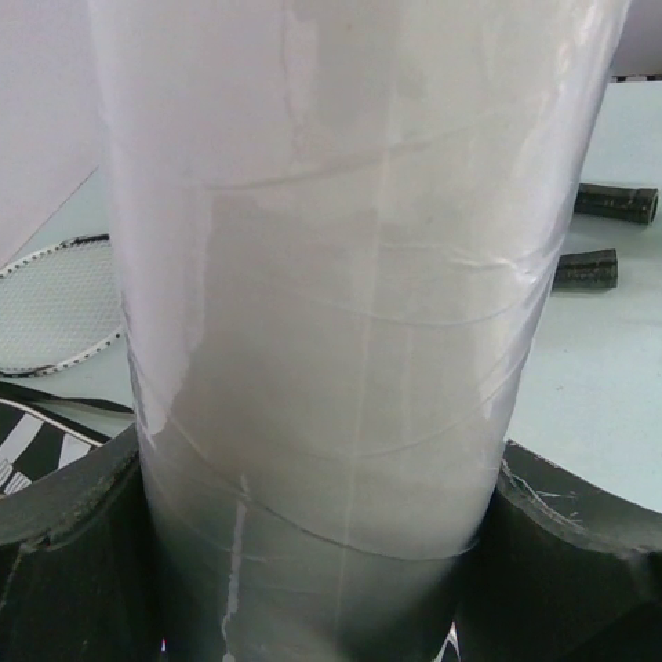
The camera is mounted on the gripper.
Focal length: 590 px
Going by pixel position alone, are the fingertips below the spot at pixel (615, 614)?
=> No.
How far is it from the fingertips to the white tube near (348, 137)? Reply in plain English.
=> My estimate: 10.1 centimetres.
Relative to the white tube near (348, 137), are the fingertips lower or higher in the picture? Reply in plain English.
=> In the picture, the fingertips appear lower than the white tube near (348, 137).
